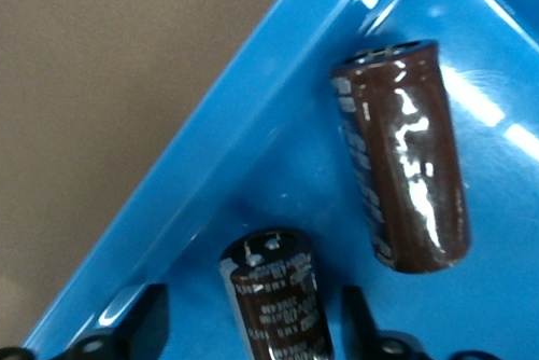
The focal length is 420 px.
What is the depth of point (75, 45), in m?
0.131
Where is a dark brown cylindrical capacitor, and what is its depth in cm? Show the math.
Position in the image: (268, 273)
Edge pixels: (237, 325), (320, 299)
Apparent span = √((320 − 237)² + (325 − 299)²) = 87 px
Real span ≈ 2.7 cm
Distance = focal length × real span ÷ apparent span = 420 × 2.7 ÷ 87 = 13.0 cm
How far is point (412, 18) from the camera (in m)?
0.121
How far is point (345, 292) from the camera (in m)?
0.148
